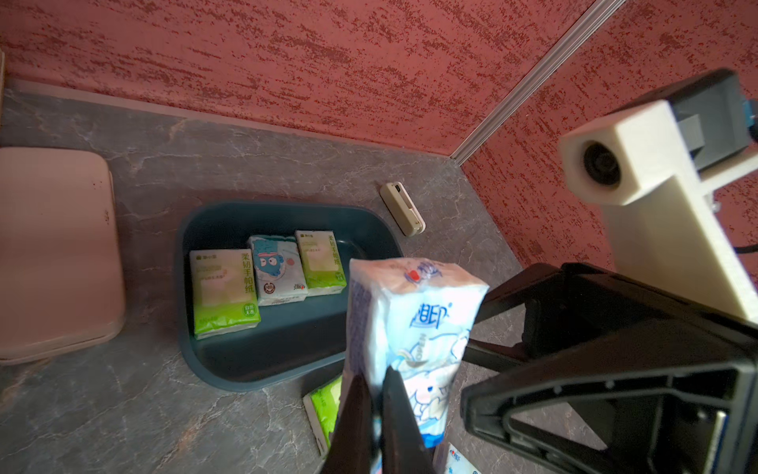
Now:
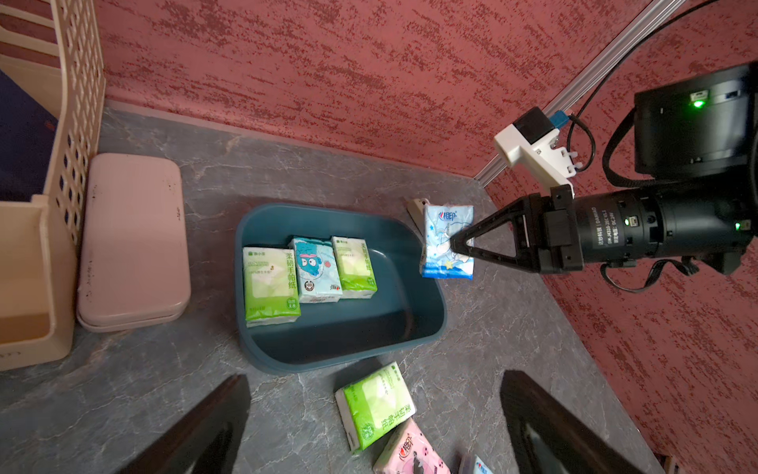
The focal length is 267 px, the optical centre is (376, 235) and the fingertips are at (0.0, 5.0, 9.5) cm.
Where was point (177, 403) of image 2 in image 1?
[119, 433]
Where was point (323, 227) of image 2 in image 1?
[285, 221]
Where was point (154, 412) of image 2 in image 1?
[90, 448]
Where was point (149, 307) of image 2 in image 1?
[72, 331]
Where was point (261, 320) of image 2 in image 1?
[215, 331]
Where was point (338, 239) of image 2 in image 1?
[302, 234]
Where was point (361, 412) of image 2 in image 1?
[329, 418]
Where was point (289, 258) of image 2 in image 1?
[245, 259]
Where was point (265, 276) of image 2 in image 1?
[216, 282]
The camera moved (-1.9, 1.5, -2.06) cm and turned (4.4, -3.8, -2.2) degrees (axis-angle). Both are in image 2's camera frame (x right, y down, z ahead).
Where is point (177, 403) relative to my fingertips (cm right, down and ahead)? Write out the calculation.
Match in image 1: (119, 433)
Lens distortion: small
With the camera's turn undone = (119, 433) rotated by (-4.4, 3.8, 2.2) degrees = (130, 443)
Disparity in x = 130 - 177 = -47 px
Pixels from centre = 130 - 376 = -246 px
Depth = (focal length · move right - pixels from centre · move ahead) / disparity = (267 · (-1.9) - (-246) · (-2.06)) / (-47) = (-507.3 - 506.76) / (-47) = -1014.06 / (-47) = 21.6 cm
Right of the camera ≈ -16.1 cm
Down from the camera ≈ 12.9 cm
Offset = (right, down, depth) - fingertips = (-16.1, 12.9, 21.6) - (0.0, 5.0, 9.5) = (-16.1, 7.9, 12.1) cm
Would the fingertips close on that exact spot? no
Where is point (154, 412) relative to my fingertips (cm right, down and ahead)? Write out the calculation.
Match in image 1: (90, 448)
Lens distortion: small
With the camera's turn undone = (90, 448) rotated by (-4.4, 3.8, 2.2) degrees = (101, 456)
Disparity in x = 101 - 154 = -53 px
Pixels from centre = 101 - 376 = -275 px
Depth = (focal length · move right - pixels from centre · move ahead) / disparity = (267 · (-1.9) - (-275) · (-2.06)) / (-53) = (-507.3 - 566.5) / (-53) = -1073.8 / (-53) = 20.3 cm
Right of the camera ≈ -16.9 cm
Down from the camera ≈ 12.7 cm
Offset = (right, down, depth) - fingertips = (-16.9, 12.7, 20.3) - (0.0, 5.0, 9.5) = (-16.9, 7.7, 10.8) cm
Would the fingertips close on that exact spot? no
